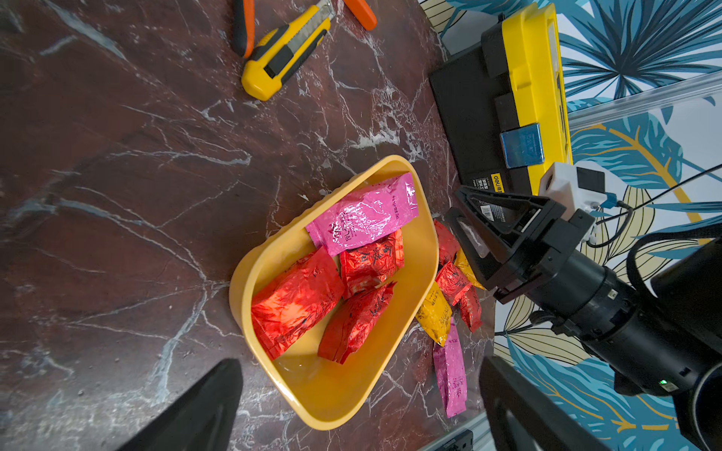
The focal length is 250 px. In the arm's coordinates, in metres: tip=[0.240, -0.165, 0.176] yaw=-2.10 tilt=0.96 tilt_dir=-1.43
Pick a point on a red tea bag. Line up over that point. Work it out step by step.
Red tea bag: at (302, 295)
Where the gripper would land: (246, 317)
Error right in the picture ≈ 0.064 m
Error up in the picture ≈ 0.001 m
Picture right, in the arm's axes = (cos(yaw), sin(yaw)) = (cos(-2.10), sin(-2.10)) = (-0.505, -0.863)
Picture up, in the arm's axes = (-sin(yaw), cos(yaw)) = (0.863, -0.505)
Move = error right × picture right + error up × picture up = 0.064 × (-0.505, -0.863) + 0.001 × (0.863, -0.505) = (-0.031, -0.056) m
New position = tip + move = (0.240, -0.165) + (-0.031, -0.056) = (0.209, -0.221) m
Distance to move = √((-0.031)² + (-0.056)²) = 0.064 m
Already lined up (within 0.02 m)? 0.064 ≥ 0.02, so no
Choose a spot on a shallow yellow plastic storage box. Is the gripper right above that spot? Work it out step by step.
Shallow yellow plastic storage box: at (324, 389)
Where the gripper would land: (246, 317)
Error right in the picture ≈ 0.088 m
Error up in the picture ≈ -0.084 m
Picture right, in the arm's axes = (cos(yaw), sin(yaw)) = (cos(-2.10), sin(-2.10)) = (-0.505, -0.863)
Picture up, in the arm's axes = (-sin(yaw), cos(yaw)) = (0.863, -0.505)
Move = error right × picture right + error up × picture up = 0.088 × (-0.505, -0.863) + (-0.084) × (0.863, -0.505) = (-0.117, -0.034) m
New position = tip + move = (0.240, -0.165) + (-0.117, -0.034) = (0.123, -0.199) m
Distance to move = √((-0.117)² + (-0.034)²) = 0.122 m
Lined up (within 0.02 m)? 0.122 ≥ 0.02, so no
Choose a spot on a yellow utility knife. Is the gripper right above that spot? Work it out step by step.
Yellow utility knife: at (287, 46)
Where the gripper would land: (246, 317)
Error right in the picture ≈ 0.053 m
Error up in the picture ≈ 0.221 m
Picture right, in the arm's axes = (cos(yaw), sin(yaw)) = (cos(-2.10), sin(-2.10)) = (-0.505, -0.863)
Picture up, in the arm's axes = (-sin(yaw), cos(yaw)) = (0.863, -0.505)
Move = error right × picture right + error up × picture up = 0.053 × (-0.505, -0.863) + 0.221 × (0.863, -0.505) = (0.164, -0.157) m
New position = tip + move = (0.240, -0.165) + (0.164, -0.157) = (0.404, -0.322) m
Distance to move = √(0.164² + (-0.157)²) = 0.227 m
Lined up (within 0.02 m)? 0.227 ≥ 0.02, so no
